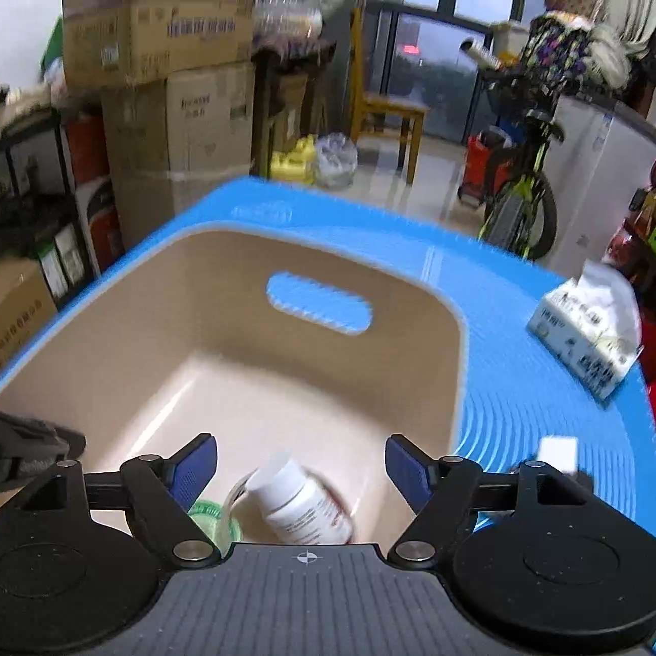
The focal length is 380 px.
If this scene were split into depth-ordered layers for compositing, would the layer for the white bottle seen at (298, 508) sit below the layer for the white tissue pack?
no

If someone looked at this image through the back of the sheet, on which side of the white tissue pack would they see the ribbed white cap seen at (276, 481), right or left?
right

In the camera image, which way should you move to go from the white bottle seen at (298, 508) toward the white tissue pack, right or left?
right

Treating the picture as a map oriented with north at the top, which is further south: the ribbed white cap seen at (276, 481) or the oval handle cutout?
the ribbed white cap

